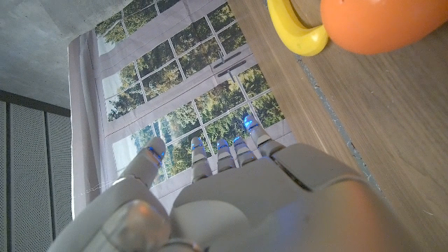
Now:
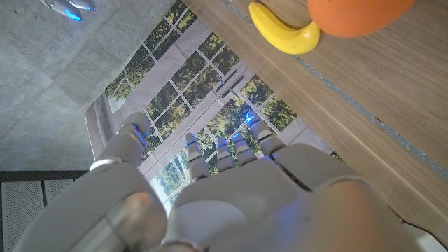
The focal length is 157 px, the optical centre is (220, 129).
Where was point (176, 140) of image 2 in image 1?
[160, 105]
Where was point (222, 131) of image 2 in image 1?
[209, 110]
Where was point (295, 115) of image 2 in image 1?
[283, 117]
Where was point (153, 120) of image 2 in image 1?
[141, 76]
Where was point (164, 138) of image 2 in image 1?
[148, 98]
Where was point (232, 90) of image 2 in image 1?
[230, 72]
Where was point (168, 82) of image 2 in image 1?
[166, 41]
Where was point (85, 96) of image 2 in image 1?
[70, 26]
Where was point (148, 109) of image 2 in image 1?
[139, 63]
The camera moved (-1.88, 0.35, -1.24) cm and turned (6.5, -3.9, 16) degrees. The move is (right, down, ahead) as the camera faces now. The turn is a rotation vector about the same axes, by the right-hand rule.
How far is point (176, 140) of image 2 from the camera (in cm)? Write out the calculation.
Match in image 1: (160, 105)
Lens distortion: small
With the camera's turn undone = (160, 105) rotated by (-6.5, 3.9, -16) degrees = (170, 139)
Disparity in x = 170 - 176 = -6 px, too small to triangulate
Depth ≈ 70.6 cm
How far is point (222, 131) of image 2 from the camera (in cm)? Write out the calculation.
Match in image 1: (209, 110)
Lens distortion: small
With the camera's turn undone = (209, 110) rotated by (-6.5, 3.9, -16) degrees = (217, 130)
Disparity in x = 217 - 222 = -5 px, too small to triangulate
Depth ≈ 63.6 cm
